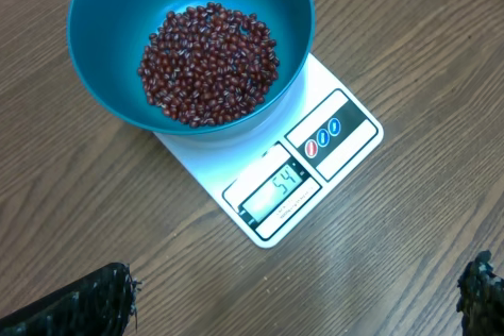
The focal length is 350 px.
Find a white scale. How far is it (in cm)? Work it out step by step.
Position in the image: (268, 165)
Endpoints: (210, 194), (335, 77)
Apparent size = √((335 − 210)² + (194 − 77)²) = 171 px
Actual size ≈ 15.1 cm
Distance = focal length × actual size / apparent size = 350 × 15.1 / 171 = 30.9 cm
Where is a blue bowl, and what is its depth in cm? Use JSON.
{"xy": [123, 0], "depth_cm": 26.8}
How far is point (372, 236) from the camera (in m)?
0.31
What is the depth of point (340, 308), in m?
0.29
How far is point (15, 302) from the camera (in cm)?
28.8
